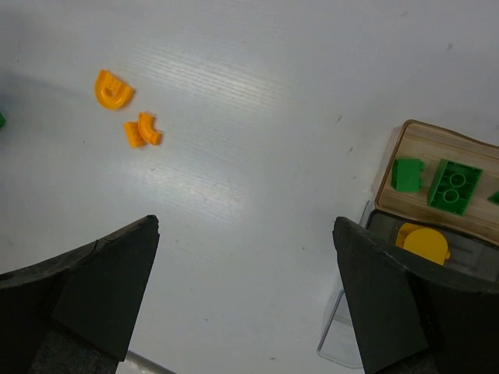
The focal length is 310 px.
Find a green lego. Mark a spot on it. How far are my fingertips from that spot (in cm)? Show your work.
Where the fingertips would meet: pixel (244, 223), depth ≈ 14.9 cm
Green lego: pixel (456, 179), depth ≈ 29.1 cm
Ahead = object depth − fingertip depth = 29.1 − 14.9 = 14.2 cm
Right of the fingertips ≈ 19.8 cm
Down from the fingertips ≈ -2.4 cm
Straight-line distance = √(ahead² + right² + down²) = √(14.2² + 19.8² + (-2.4)²) = 24.5 cm
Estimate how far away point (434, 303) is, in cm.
6.5
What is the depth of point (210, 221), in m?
0.382
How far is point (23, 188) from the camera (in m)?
0.451
